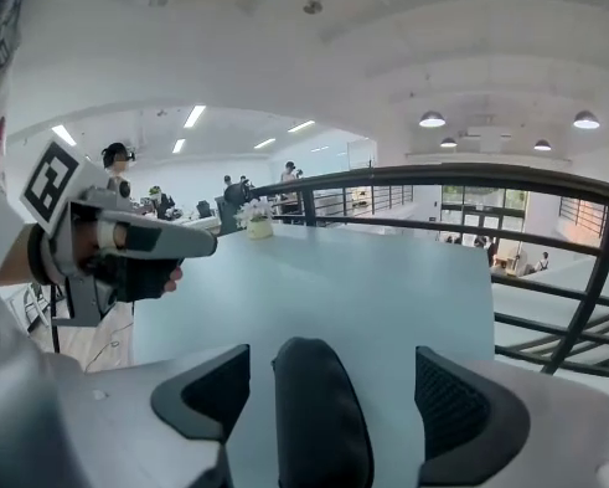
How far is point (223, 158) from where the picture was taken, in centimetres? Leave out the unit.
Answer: 617.0
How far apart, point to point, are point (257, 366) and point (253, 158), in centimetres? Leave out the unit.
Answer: 732.2
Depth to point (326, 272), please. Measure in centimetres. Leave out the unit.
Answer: 47.0
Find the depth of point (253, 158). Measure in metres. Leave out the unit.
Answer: 6.517
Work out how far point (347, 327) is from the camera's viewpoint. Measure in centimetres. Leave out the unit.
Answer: 27.3
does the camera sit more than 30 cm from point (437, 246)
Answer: yes
